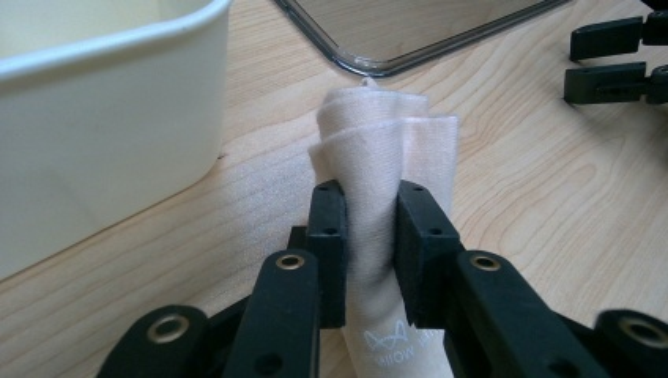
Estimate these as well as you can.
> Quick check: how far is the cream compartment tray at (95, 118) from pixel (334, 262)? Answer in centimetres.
about 6.3 centimetres
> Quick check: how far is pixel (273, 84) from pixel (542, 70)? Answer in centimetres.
about 19.9 centimetres
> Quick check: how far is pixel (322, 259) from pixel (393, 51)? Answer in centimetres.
about 17.5 centimetres
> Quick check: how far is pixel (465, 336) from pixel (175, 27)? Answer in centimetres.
about 8.5 centimetres
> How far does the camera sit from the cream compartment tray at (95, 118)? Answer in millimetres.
about 76 millimetres
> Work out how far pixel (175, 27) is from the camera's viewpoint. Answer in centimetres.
about 7.0 centimetres
